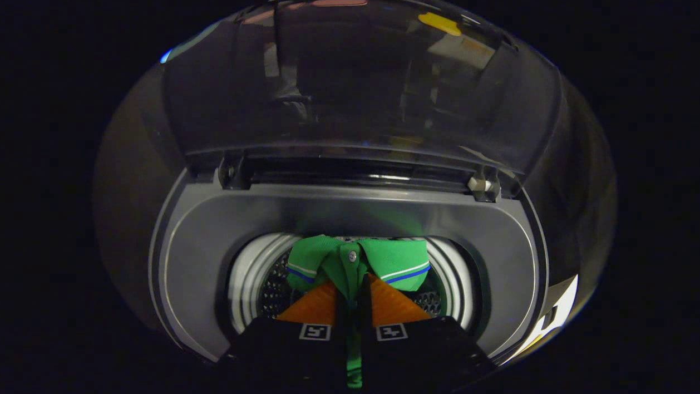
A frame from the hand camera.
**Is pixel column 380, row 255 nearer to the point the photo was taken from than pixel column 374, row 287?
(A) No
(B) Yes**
(A) No

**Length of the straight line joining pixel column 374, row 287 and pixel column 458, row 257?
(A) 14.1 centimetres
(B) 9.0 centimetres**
(A) 14.1 centimetres

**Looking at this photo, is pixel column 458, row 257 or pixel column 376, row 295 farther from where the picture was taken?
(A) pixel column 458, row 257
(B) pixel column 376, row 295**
(A) pixel column 458, row 257

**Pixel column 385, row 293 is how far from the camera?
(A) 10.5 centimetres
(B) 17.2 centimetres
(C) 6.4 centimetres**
(A) 10.5 centimetres

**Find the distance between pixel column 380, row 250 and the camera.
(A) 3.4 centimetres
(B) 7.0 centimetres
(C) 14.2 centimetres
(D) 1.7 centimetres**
(C) 14.2 centimetres

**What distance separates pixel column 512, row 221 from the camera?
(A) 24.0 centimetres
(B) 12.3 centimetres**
(B) 12.3 centimetres

